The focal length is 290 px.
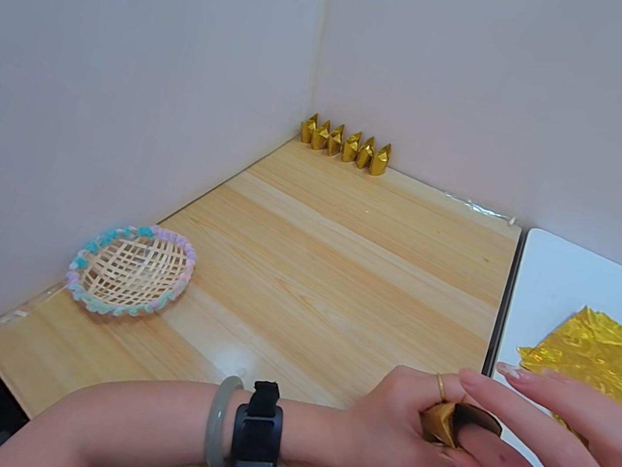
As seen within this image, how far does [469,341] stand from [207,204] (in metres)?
0.408

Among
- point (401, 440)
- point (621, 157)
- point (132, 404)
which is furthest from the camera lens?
point (621, 157)

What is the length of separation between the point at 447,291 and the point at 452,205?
19.4 centimetres

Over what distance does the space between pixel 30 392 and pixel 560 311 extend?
59.2cm

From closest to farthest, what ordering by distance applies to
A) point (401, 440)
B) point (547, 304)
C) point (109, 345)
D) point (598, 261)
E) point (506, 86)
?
point (401, 440) < point (109, 345) < point (547, 304) < point (598, 261) < point (506, 86)

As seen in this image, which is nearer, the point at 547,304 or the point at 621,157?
the point at 547,304

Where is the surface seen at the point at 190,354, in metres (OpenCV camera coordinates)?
(-0.128, 0.129, 0.314)

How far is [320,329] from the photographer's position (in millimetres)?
347

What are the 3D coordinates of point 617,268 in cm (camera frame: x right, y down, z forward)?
(46.5, 5.3, 44.5)

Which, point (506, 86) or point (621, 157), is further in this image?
point (506, 86)

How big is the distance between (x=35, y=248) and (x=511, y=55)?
108.7 centimetres

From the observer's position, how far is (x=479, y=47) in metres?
0.777

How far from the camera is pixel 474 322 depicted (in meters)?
0.374

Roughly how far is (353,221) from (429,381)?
300 millimetres

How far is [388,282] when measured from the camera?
0.408m

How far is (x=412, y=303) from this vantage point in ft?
1.264

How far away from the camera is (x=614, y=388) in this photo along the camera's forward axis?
0.299 m

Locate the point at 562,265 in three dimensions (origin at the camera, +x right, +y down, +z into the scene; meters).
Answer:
(0.379, 0.048, 0.442)

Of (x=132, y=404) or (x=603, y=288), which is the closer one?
(x=132, y=404)

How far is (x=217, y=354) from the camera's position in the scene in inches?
12.24

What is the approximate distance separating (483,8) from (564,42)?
20.8 cm

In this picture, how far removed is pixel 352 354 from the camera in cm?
32.9

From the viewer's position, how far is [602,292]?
1.379 feet
